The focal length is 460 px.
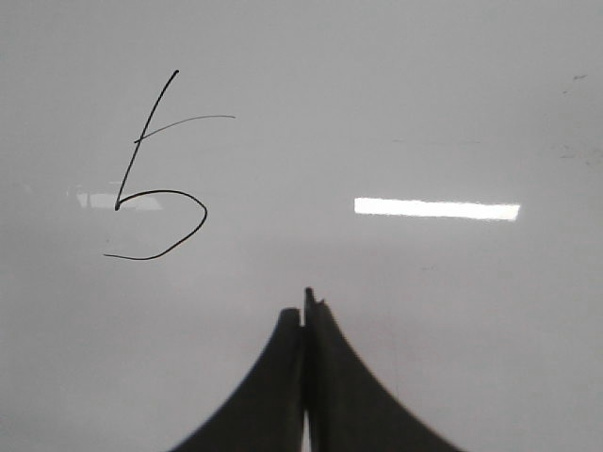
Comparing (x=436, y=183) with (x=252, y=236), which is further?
(x=252, y=236)

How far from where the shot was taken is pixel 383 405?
0.07 meters

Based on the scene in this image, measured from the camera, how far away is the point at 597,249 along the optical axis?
33.9 centimetres

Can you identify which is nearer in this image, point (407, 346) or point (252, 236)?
point (407, 346)

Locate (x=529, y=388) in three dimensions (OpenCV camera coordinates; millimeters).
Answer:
(169, 127, 342)

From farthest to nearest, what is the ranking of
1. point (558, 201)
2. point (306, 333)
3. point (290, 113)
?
point (290, 113), point (558, 201), point (306, 333)

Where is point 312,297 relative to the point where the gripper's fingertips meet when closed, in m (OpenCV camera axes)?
(0.008, 0.034, 0.257)

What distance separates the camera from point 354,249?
37.2 centimetres

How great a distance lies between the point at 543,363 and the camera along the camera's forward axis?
341 mm

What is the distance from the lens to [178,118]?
40.4 cm

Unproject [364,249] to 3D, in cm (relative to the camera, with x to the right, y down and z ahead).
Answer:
(5.2, 2.7, 37.0)

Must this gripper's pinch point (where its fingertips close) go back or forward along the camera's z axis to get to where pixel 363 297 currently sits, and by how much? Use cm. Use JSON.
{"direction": "forward", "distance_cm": 25.2}

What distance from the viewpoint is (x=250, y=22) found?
0.39 metres

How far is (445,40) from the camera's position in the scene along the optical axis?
0.36 m

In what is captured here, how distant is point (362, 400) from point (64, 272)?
411 millimetres

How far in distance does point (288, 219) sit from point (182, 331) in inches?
5.22

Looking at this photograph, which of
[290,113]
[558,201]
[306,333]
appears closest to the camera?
[306,333]

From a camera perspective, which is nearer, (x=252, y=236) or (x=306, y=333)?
(x=306, y=333)

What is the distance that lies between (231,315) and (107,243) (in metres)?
0.13

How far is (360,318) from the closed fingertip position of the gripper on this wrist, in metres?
0.26

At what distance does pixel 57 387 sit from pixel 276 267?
0.745ft

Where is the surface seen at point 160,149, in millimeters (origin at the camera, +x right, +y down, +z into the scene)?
(-120, -57, 406)

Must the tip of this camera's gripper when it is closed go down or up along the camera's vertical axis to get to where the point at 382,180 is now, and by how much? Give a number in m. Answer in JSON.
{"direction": "up", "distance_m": 0.060}

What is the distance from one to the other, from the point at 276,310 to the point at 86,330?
17.4cm

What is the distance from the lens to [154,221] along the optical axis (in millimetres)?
405

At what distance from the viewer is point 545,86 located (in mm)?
350

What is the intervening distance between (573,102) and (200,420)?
15.18 inches
